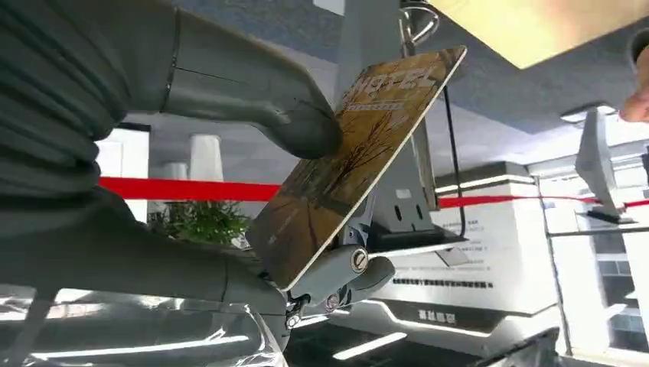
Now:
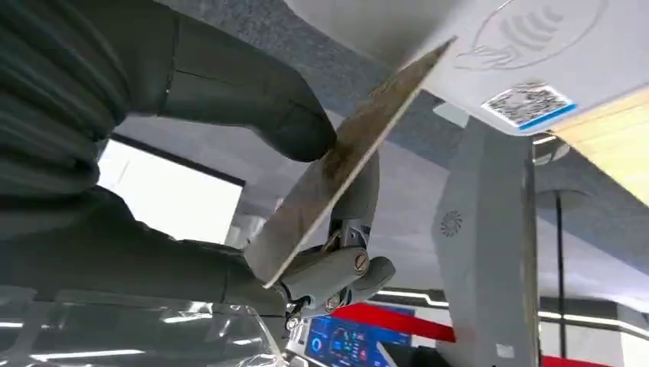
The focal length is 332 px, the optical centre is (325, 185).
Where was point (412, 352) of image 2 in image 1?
hidden
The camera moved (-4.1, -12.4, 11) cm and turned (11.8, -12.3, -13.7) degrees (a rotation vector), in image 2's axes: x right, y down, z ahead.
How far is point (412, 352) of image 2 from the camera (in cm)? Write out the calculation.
Same point in image 1: hidden, so can't triangulate
Depth ≈ 100.8 cm
